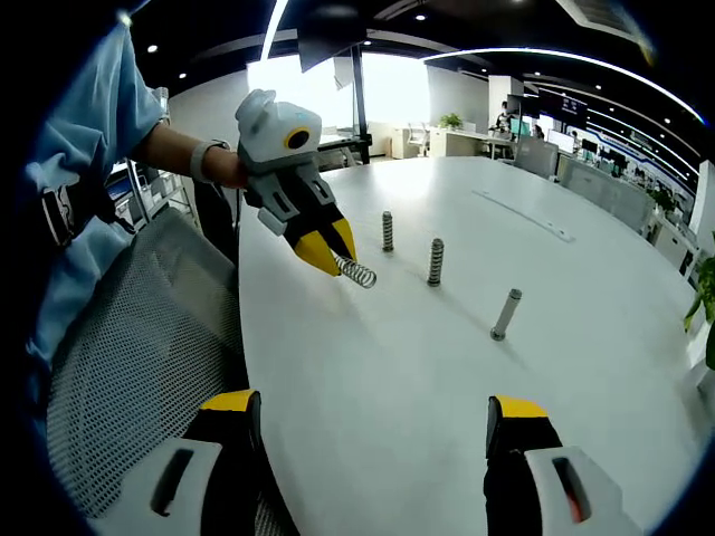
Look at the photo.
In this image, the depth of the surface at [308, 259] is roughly 21.4 cm.
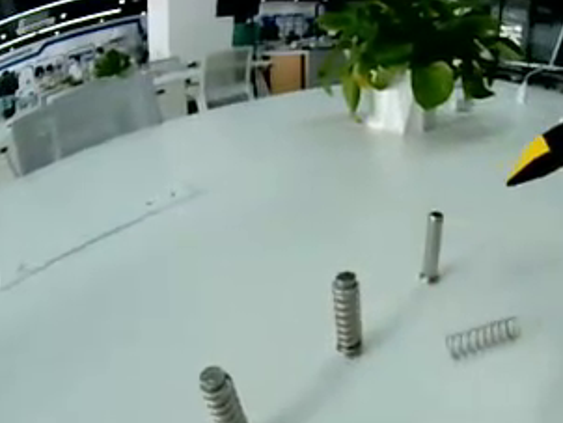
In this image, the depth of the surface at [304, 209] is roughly 44.2 cm.
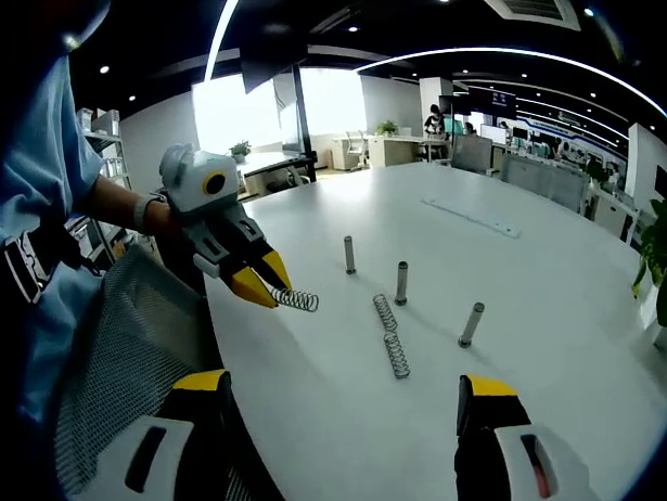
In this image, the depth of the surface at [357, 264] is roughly 37.5 cm.
